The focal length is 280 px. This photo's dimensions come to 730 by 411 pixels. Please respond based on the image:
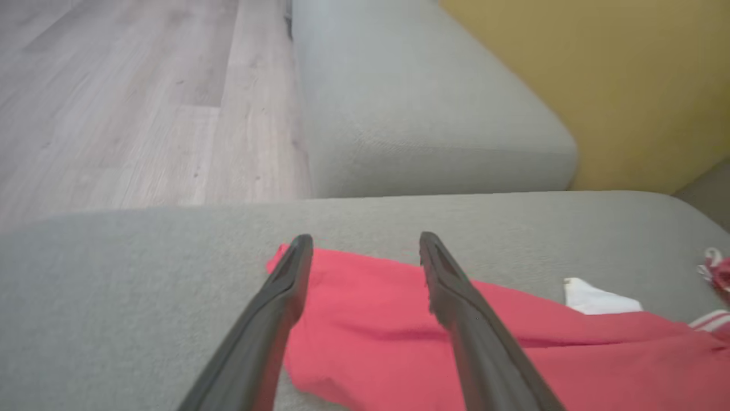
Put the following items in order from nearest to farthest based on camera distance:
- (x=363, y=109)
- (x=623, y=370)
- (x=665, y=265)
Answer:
(x=623, y=370) → (x=665, y=265) → (x=363, y=109)

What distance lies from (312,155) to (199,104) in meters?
0.608

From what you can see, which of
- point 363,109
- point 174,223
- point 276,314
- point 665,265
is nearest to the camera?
point 276,314

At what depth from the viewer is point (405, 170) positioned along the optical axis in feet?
1.592

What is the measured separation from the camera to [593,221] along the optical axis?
1.248 ft

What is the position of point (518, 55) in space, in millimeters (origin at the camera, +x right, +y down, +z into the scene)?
(456, -487, 815)

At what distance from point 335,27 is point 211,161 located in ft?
1.617

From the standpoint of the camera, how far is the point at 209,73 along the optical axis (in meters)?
1.065

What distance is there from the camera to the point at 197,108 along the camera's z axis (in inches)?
36.30

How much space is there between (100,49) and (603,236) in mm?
1646

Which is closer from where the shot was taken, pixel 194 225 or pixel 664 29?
pixel 194 225

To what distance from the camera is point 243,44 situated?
127.5cm

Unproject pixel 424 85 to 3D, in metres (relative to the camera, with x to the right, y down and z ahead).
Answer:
(0.116, -0.260, 0.546)

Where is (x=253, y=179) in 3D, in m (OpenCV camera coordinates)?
(-0.314, -0.108, 0.780)

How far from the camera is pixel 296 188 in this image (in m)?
0.793

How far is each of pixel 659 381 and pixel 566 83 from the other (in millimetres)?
724

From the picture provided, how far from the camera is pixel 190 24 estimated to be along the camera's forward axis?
4.214 ft

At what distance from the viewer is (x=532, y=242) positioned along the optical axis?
32.2cm

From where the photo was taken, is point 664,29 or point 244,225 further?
point 664,29

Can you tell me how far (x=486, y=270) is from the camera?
0.914 ft

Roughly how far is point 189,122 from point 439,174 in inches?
31.97

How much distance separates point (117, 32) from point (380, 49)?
4.173 feet

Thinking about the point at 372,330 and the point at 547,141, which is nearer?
the point at 372,330
